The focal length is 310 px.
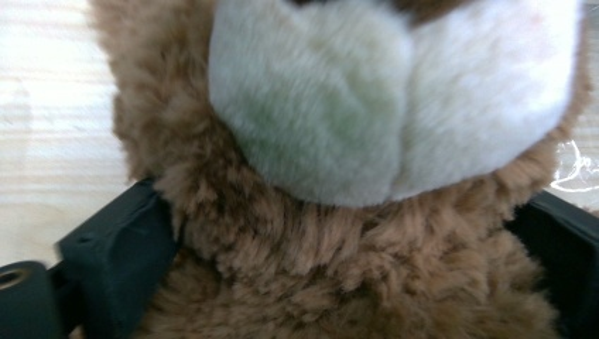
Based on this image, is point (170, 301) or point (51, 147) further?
point (51, 147)

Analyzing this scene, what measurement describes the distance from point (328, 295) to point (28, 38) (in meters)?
0.174

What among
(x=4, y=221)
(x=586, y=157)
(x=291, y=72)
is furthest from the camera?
(x=586, y=157)

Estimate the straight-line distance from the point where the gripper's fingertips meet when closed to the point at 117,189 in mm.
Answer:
89

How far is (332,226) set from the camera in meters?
0.070

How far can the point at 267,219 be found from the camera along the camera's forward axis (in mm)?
71

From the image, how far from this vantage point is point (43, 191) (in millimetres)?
125

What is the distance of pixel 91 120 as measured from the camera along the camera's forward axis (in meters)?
0.137

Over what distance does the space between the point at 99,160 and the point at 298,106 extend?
0.373 feet

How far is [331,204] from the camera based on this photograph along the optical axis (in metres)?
0.070

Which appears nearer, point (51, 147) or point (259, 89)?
point (259, 89)

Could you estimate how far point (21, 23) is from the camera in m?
0.142

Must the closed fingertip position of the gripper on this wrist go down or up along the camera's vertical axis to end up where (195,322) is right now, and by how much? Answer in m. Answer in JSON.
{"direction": "down", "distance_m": 0.030}

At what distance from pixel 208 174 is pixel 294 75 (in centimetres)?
3.1

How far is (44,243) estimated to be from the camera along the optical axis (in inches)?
4.74

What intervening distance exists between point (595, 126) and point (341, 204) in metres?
0.255

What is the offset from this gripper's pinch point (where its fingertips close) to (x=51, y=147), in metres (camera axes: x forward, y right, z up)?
(0.017, -0.116, 0.017)

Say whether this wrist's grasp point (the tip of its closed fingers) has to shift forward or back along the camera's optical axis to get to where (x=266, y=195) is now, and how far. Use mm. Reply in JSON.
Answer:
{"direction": "back", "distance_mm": 43}

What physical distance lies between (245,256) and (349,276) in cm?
2.5

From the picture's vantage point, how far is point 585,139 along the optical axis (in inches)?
8.39

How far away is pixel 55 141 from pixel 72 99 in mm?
21

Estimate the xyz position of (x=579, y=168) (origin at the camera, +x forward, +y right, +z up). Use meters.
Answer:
(0.204, 0.188, 0.001)

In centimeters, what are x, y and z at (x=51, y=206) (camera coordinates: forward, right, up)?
(12.4, -10.1, -1.5)

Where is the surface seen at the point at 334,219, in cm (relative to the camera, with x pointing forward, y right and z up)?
(7.0, 0.8, -1.1)

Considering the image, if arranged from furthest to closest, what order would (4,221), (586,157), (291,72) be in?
(586,157)
(4,221)
(291,72)

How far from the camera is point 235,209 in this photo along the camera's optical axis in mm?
72
